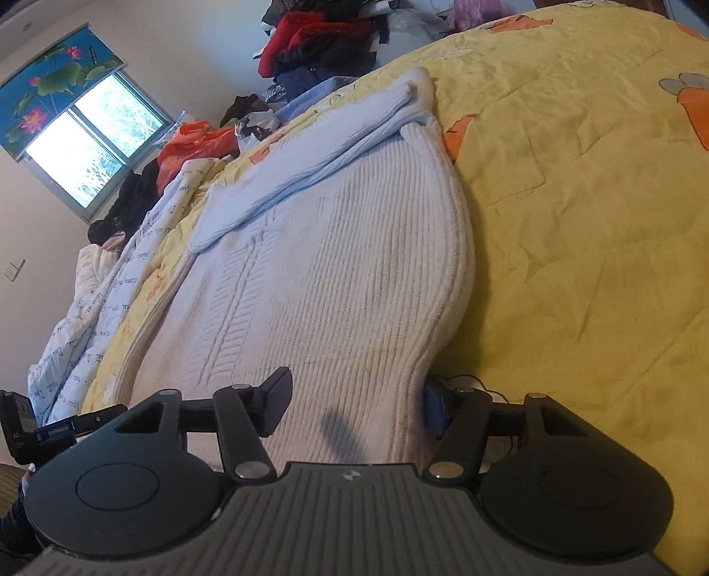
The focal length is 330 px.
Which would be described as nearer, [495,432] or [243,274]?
[495,432]

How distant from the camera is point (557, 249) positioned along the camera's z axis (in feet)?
0.466

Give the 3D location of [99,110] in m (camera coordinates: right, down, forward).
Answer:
(-1.906, -1.410, 1.640)

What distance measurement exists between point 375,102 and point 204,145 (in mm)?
848

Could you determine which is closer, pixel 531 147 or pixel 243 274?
pixel 531 147

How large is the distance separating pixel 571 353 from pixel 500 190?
119 millimetres

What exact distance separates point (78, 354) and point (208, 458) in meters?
0.728

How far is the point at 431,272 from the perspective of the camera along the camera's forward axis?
17.4cm

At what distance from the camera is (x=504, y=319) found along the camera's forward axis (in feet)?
0.467

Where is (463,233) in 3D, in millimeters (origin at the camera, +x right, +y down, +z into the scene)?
(61, -33, 167)

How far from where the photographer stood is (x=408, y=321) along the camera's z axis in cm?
16.9

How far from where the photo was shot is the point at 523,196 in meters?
0.174

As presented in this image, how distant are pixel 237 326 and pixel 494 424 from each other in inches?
9.48

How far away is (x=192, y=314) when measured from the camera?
353 mm

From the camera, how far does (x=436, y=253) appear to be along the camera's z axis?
0.178 meters

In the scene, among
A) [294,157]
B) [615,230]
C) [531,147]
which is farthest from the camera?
[294,157]

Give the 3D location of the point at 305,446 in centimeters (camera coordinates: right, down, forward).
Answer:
(-2.4, 8.0, 16.2)

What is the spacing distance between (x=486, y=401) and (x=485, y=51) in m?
0.489

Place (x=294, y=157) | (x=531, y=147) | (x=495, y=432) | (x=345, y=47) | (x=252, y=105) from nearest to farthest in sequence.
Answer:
(x=495, y=432) < (x=531, y=147) < (x=294, y=157) < (x=345, y=47) < (x=252, y=105)

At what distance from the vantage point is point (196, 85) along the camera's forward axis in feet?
7.316

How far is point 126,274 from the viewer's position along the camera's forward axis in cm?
66.1

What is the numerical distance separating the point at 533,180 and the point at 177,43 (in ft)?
10.358

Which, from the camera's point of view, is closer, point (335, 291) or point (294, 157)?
point (335, 291)
